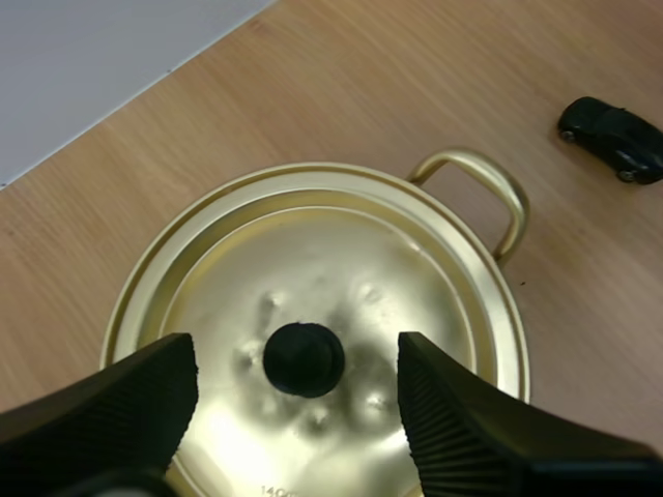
(1) In this picture, how far from the camera is the point at [166, 62]?
Solution: Depth: 295 mm.
(2) In this picture, how far from the camera is the point at [189, 137]?
Solution: Depth: 281 mm.
(3) In this picture, how far from the camera is the black knob at [303, 358]?
Solution: Depth: 139 mm.
(4) In this picture, how far from the camera is the point at [16, 90]?
Solution: Depth: 300 mm.
(5) In this picture, how far from the camera is the point at [574, 276]?
Solution: Depth: 237 mm.
(6) In this picture, how far from the camera is the point at [234, 276]?
Solution: Depth: 181 mm.
(7) Checking: how far is the point at [413, 213] from my camera right now?
Solution: 180 mm or so.
(8) Is the point at [405, 447] at less than 300 mm from the camera?
Solution: yep
